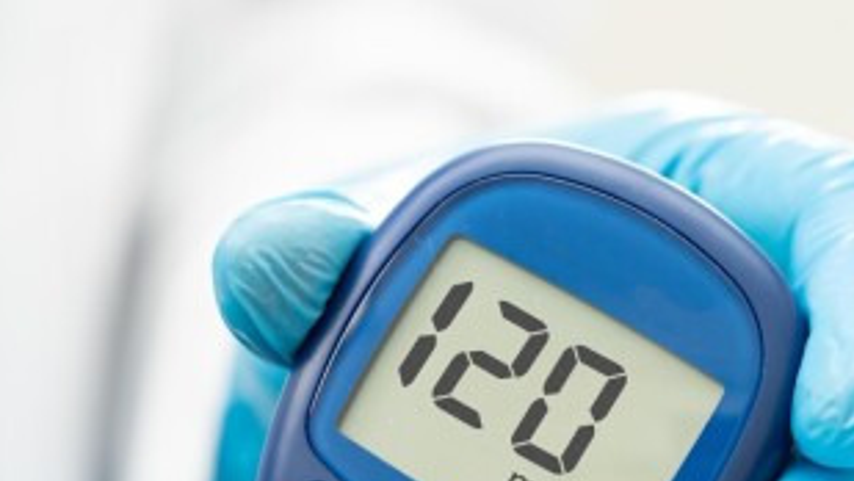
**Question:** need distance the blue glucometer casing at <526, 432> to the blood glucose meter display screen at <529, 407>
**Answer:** 3 millimetres

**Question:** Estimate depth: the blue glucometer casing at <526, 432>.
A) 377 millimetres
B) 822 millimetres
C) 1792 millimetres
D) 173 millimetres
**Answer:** A) 377 millimetres

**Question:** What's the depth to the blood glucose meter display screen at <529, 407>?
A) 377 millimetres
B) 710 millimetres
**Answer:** A) 377 millimetres

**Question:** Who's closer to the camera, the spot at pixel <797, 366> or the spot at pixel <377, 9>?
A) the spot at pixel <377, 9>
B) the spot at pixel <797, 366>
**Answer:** B) the spot at pixel <797, 366>

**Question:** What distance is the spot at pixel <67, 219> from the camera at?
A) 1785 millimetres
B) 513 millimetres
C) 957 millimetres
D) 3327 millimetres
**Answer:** B) 513 millimetres

